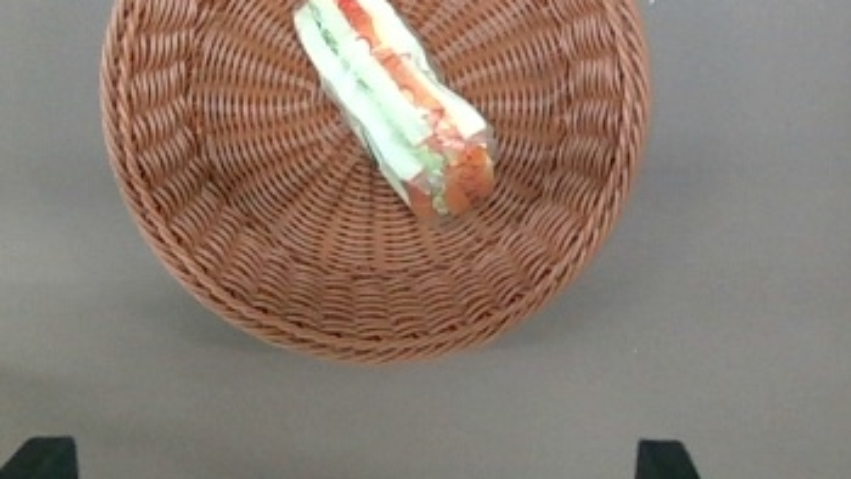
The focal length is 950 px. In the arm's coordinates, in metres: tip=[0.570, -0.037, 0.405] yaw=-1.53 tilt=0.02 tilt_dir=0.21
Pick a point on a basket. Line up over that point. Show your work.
Basket: at (198, 188)
Going straight down, the gripper lands at: (406, 176)
Offset right in the image ≈ -0.123 m
Offset up in the image ≈ -0.024 m
Image right, in the arm's axes = (cos(yaw), sin(yaw)) = (cos(-1.53), sin(-1.53)) = (0.041, -0.999)
Image up, in the arm's axes = (-sin(yaw), cos(yaw)) = (0.999, 0.041)
Move = offset right × image right + offset up × image up = -0.123 × (0.041, -0.999) + (-0.024) × (0.999, 0.041) = (-0.029, 0.122) m
Target = tip + move = (0.570, -0.037) + (-0.029, 0.122) = (0.541, 0.085) m
Length of the move = √((-0.029)² + 0.122²) = 0.125 m
Lined up to begin with (within 0.02 m)? 0.125 ≥ 0.02, so no
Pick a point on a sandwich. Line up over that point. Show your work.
Sandwich: at (392, 91)
Going straight down, the gripper lands at: (406, 176)
Offset right in the image ≈ -0.006 m
Offset up in the image ≈ 0.037 m
Image right, in the arm's axes = (cos(yaw), sin(yaw)) = (cos(-1.53), sin(-1.53)) = (0.041, -0.999)
Image up, in the arm's axes = (-sin(yaw), cos(yaw)) = (0.999, 0.041)
Move = offset right × image right + offset up × image up = -0.006 × (0.041, -0.999) + 0.037 × (0.999, 0.041) = (0.037, 0.008) m
Target = tip + move = (0.570, -0.037) + (0.037, 0.008) = (0.607, -0.029) m
Length of the move = √(0.037² + 0.008²) = 0.038 m
Lined up to begin with (within 0.02 m)? 0.038 ≥ 0.02, so no
